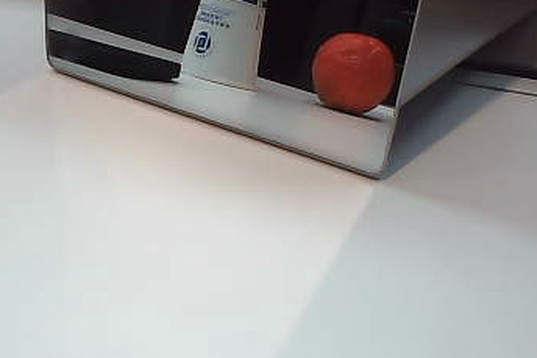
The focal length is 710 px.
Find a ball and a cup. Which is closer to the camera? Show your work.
Ball: pixel (355, 63), depth: about 28.3 cm
Cup: pixel (227, 32), depth: about 31.3 cm
Depths: 28.3 < 31.3
Closer: ball
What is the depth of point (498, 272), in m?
0.25
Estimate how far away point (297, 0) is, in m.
0.29
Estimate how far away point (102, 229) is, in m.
0.27
